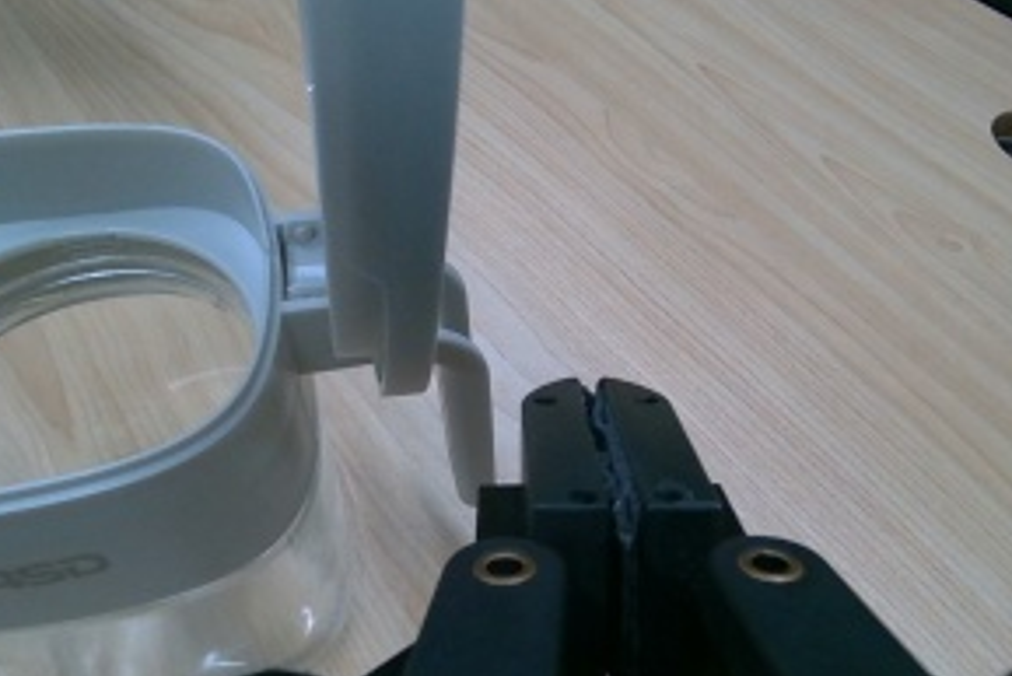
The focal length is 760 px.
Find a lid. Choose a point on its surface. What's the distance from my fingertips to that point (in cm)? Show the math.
Where the fingertips would meet: pixel (583, 446), depth ≈ 11.2 cm
Lid: pixel (383, 12), depth ≈ 6.9 cm
Ahead = object depth − fingertip depth = 6.9 − 11.2 = -4.3 cm
Right of the fingertips ≈ -2.2 cm
Down from the fingertips ≈ -4.3 cm
Total distance = √(ahead² + right² + down²) = √((-4.3)² + (-2.2)² + (-4.3)²) = 6.5 cm
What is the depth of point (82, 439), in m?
0.21
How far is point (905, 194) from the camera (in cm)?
30.5
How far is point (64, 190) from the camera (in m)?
0.14
